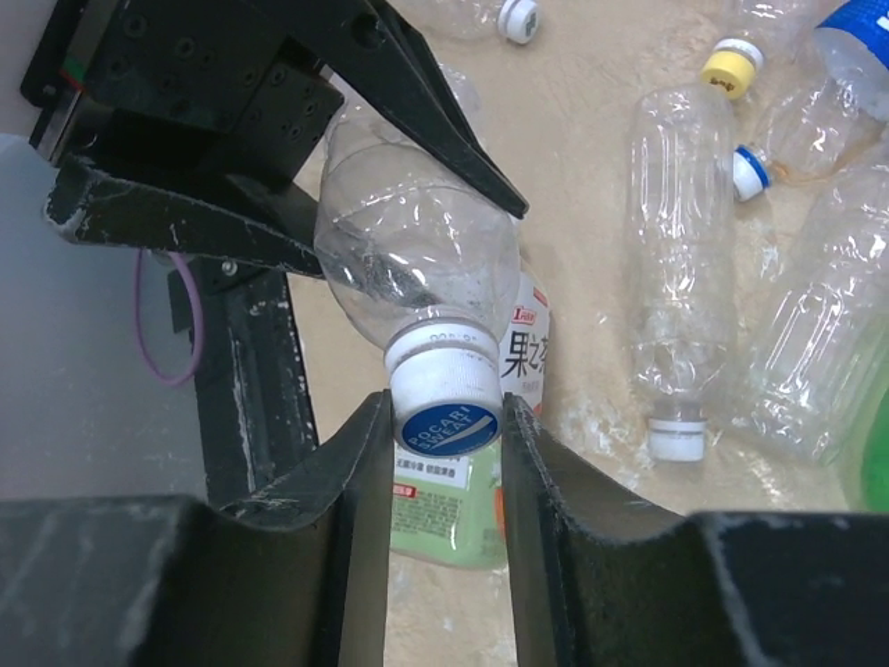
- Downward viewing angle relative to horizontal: 64 degrees
